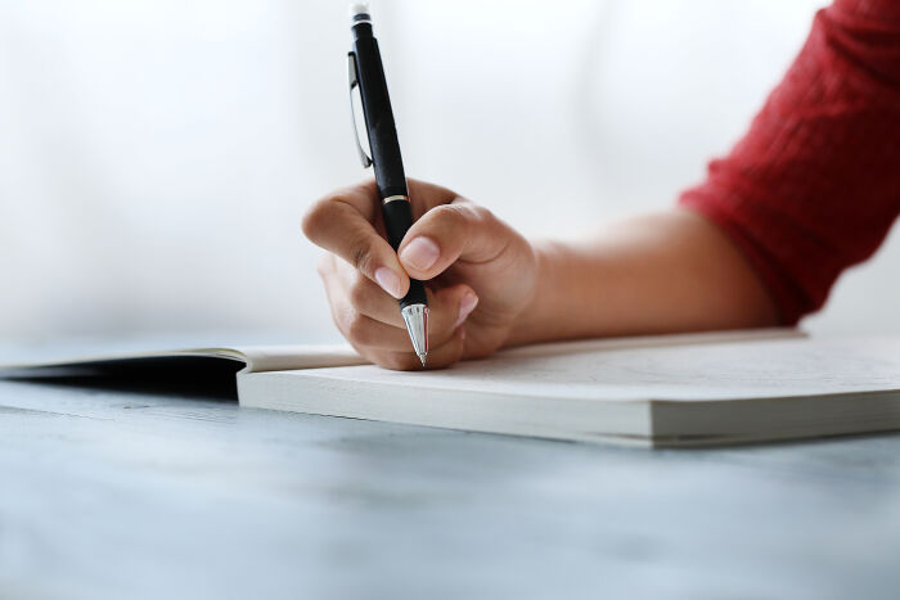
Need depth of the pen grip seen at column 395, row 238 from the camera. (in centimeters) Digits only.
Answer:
51.1
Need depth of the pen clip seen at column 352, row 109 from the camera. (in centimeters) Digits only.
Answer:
53.4
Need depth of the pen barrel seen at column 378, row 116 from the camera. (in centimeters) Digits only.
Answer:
52.0
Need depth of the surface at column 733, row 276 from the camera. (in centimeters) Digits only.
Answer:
73.5
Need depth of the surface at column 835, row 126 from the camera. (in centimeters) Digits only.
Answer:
72.5
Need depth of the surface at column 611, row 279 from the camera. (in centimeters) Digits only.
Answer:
68.3
